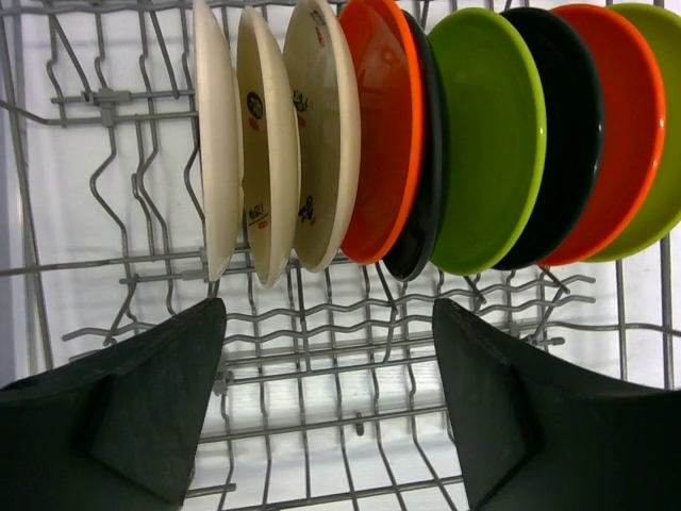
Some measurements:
Distance from the fingertips to the dish rack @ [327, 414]: 20.2 cm.
Projected onto the approach axis, the distance from the fingertips to the cream plate @ [216, 85] comes to 7.9 cm.
The orange plate @ [375, 26] is at a depth of 20.4 cm.
Taken left-right from the claw, the orange plate @ [375, 26] is located 2.2 cm right.
The left-right offset of the cream plate @ [216, 85] with respect to the end effector is 4.5 cm left.
